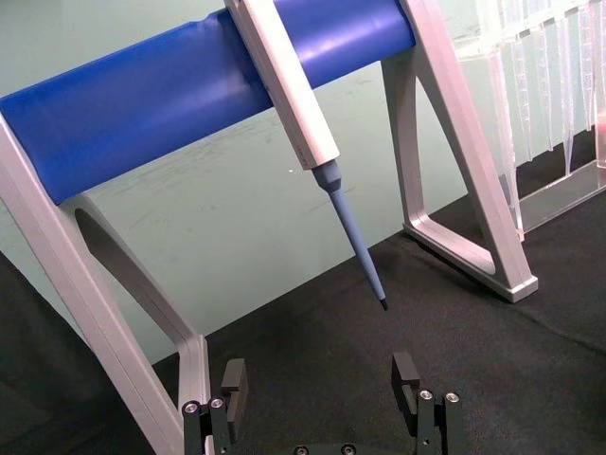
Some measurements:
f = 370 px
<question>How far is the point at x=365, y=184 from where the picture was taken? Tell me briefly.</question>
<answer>Close to 753mm.</answer>
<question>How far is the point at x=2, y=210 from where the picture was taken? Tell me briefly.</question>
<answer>Close to 552mm.</answer>
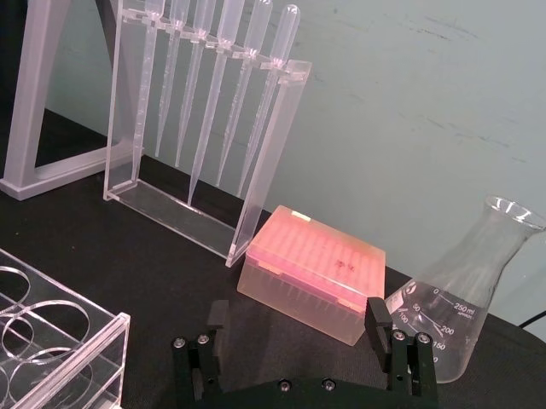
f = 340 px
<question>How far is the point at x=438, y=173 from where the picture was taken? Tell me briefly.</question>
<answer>Close to 631mm.</answer>
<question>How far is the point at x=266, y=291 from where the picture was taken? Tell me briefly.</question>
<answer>Close to 287mm.</answer>
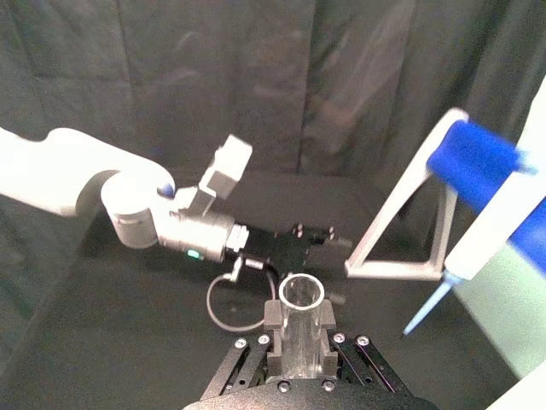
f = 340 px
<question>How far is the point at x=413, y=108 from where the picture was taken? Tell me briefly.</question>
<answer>Close to 747mm.</answer>
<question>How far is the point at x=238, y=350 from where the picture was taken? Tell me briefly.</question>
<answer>Close to 152mm.</answer>
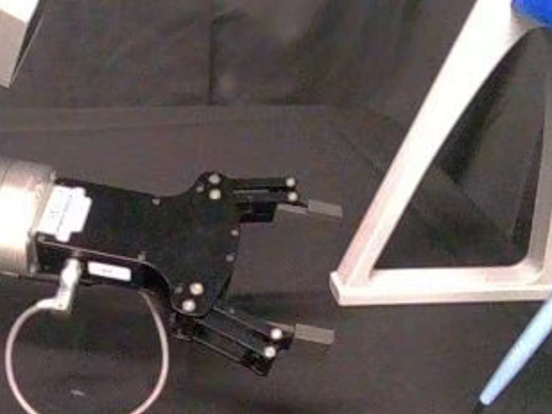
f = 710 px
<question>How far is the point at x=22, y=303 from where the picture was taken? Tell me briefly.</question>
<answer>Close to 455mm.</answer>
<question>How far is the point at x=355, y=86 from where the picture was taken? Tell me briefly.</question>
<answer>Close to 811mm.</answer>
